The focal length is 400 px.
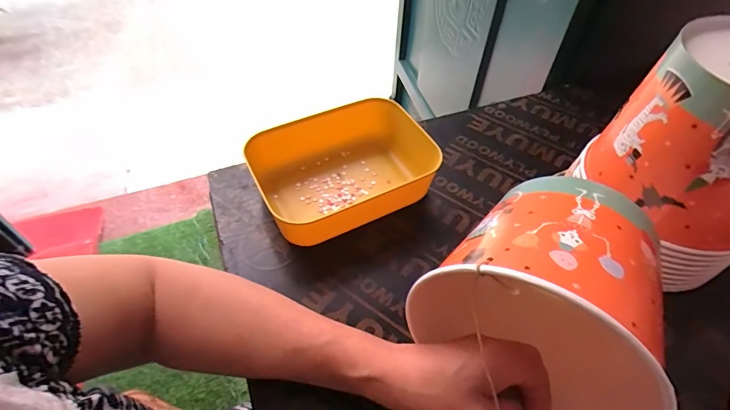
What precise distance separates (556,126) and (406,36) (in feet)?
2.825

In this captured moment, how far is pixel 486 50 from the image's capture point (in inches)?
31.93

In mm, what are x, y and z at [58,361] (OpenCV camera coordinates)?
(-181, 92, 236)

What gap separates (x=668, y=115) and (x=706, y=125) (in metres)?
0.027

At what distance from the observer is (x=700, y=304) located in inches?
15.34

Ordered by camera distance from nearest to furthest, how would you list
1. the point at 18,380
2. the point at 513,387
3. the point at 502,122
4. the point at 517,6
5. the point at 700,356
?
the point at 18,380 → the point at 513,387 → the point at 700,356 → the point at 502,122 → the point at 517,6

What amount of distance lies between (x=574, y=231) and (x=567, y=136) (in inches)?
13.41

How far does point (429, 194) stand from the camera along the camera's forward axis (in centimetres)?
46.3

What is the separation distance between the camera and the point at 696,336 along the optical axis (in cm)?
36.9

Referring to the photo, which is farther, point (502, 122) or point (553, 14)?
point (553, 14)

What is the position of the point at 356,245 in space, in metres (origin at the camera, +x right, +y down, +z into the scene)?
(-0.009, 0.042, 0.416)

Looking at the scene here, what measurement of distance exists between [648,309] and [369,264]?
0.771 ft

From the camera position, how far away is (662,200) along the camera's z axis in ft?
1.084

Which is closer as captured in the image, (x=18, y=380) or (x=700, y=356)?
(x=18, y=380)

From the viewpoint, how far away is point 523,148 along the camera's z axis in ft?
1.710

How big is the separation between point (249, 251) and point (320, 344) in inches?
6.12

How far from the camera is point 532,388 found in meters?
0.287

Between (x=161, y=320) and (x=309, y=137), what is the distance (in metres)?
0.256

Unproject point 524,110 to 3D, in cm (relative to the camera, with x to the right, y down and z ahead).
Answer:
(22.7, -13.5, 57.2)

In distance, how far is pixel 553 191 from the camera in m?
0.299

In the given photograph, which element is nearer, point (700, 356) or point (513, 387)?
point (513, 387)

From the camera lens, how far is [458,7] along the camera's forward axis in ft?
2.892

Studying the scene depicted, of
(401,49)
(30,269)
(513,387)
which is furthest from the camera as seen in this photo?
(401,49)
